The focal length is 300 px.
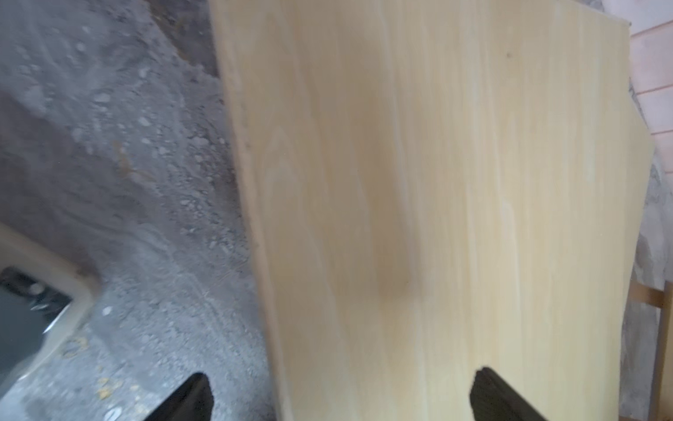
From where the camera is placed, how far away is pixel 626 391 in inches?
14.32

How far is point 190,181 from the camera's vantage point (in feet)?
0.46

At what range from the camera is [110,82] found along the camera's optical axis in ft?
0.41

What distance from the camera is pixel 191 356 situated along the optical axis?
14.3 centimetres

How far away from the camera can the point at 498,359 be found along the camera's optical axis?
6.06 inches

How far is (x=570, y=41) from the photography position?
0.18m

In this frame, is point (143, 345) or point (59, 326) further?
point (143, 345)

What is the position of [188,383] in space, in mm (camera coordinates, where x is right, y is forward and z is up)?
(-43, 88, -47)

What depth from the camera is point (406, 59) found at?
0.361 ft

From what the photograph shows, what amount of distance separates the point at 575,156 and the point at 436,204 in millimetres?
134

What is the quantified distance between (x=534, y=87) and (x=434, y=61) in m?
0.08

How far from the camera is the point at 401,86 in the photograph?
10.9 cm

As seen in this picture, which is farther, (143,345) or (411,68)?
(143,345)

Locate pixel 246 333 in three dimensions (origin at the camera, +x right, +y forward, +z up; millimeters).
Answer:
(-46, 154, -60)

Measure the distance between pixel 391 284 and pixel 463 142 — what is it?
66mm

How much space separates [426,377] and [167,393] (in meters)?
0.12

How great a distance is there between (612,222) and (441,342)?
20.5cm

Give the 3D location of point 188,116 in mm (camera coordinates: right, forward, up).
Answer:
(-68, 138, 40)

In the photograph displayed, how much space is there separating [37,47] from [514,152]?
209 millimetres

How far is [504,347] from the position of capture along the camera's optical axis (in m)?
0.16
